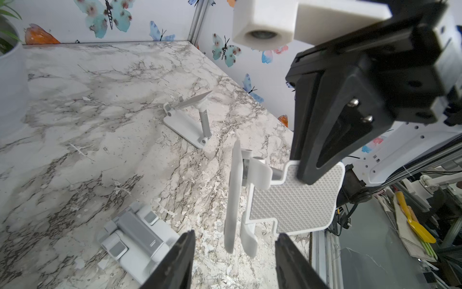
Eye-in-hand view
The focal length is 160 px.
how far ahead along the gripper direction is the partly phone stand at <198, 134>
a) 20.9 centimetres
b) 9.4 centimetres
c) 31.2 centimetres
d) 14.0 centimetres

c

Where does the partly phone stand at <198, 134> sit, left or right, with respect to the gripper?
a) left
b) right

a

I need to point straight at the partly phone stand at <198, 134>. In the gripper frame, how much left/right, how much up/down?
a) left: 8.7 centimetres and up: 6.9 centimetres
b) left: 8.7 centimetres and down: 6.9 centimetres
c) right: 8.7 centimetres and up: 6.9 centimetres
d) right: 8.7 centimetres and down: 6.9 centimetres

b

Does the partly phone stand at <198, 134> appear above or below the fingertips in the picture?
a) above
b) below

a

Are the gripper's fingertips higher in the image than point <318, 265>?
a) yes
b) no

a

